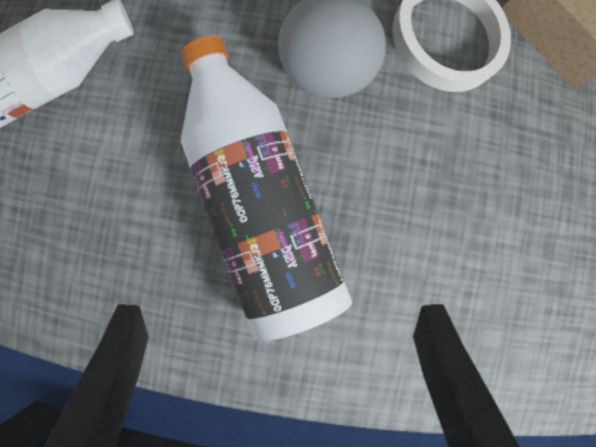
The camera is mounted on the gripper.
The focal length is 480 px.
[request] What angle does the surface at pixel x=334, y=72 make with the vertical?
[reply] 38 deg
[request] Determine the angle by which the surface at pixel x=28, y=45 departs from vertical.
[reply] 82 deg
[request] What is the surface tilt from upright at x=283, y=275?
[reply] 89 deg
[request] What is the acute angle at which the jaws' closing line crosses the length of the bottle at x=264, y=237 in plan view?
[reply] 69 deg
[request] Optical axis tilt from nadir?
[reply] 3 deg
